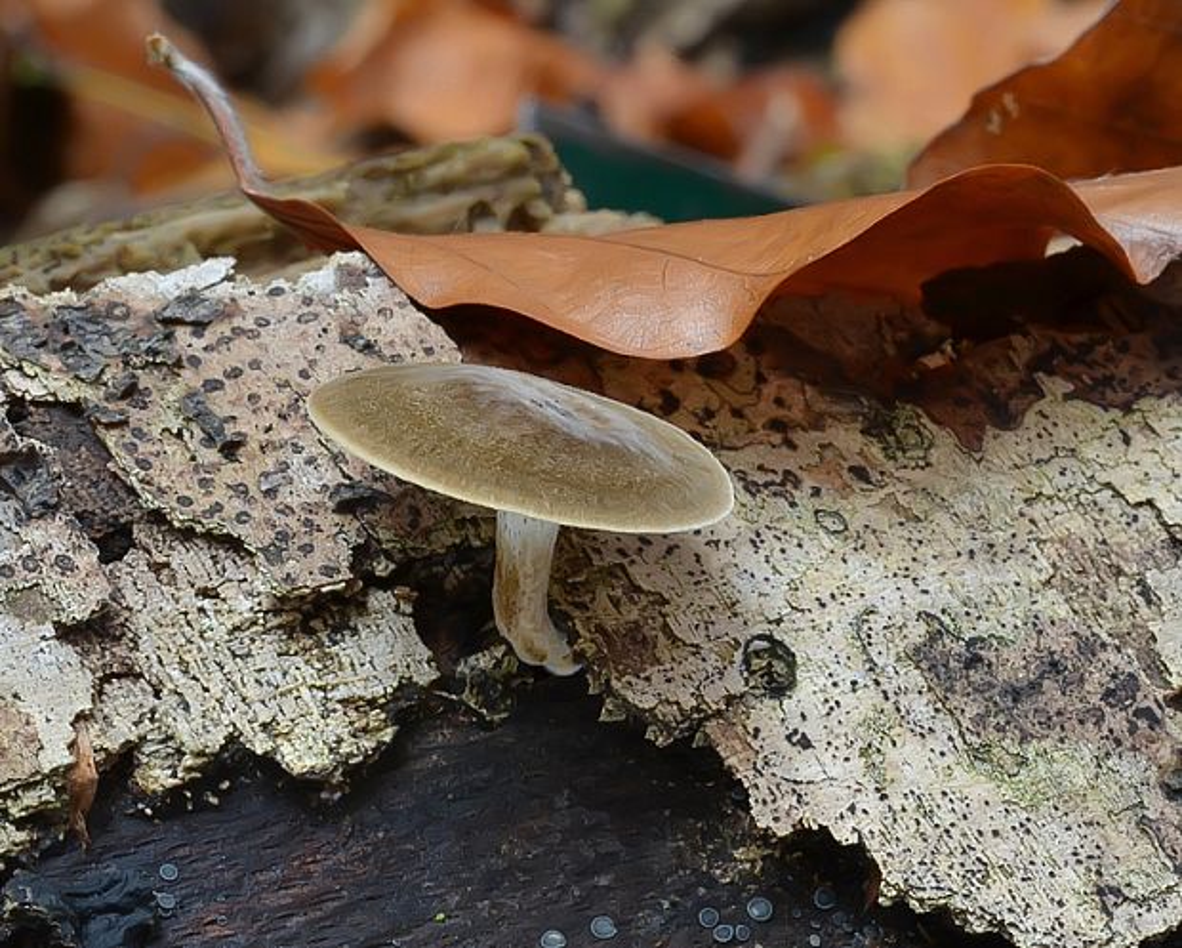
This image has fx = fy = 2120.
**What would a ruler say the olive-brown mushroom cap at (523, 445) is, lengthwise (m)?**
approximately 0.03 m

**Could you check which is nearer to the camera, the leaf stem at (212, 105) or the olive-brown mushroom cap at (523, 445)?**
the olive-brown mushroom cap

